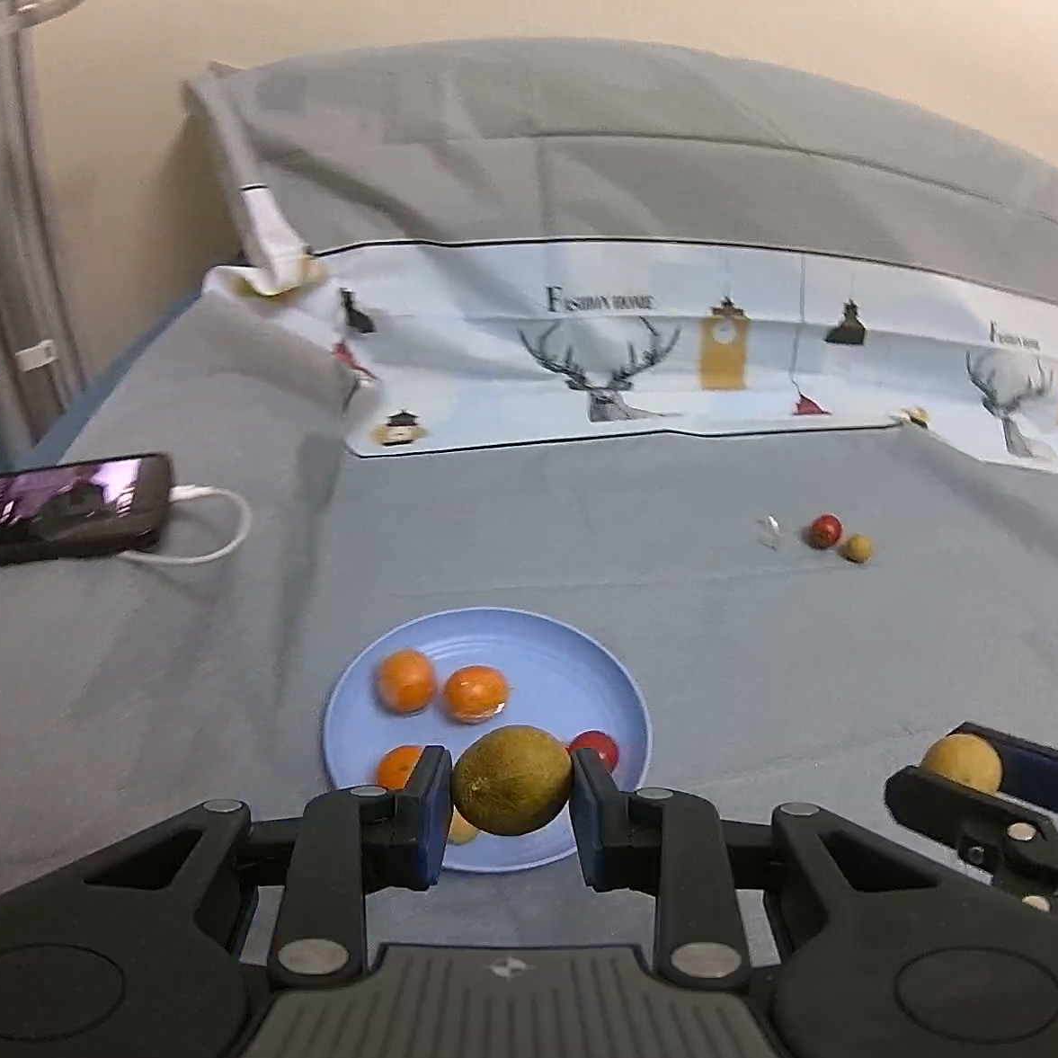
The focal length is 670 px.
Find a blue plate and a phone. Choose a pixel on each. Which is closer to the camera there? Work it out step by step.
Blue plate: pixel (570, 688), depth ≈ 44.4 cm
Phone: pixel (111, 504), depth ≈ 31.1 cm
Depths: 31.1 < 44.4
Answer: phone
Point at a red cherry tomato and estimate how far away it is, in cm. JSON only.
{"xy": [825, 529], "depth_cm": 56.6}
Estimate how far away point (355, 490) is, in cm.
60.7
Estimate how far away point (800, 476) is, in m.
0.647
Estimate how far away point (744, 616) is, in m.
0.514
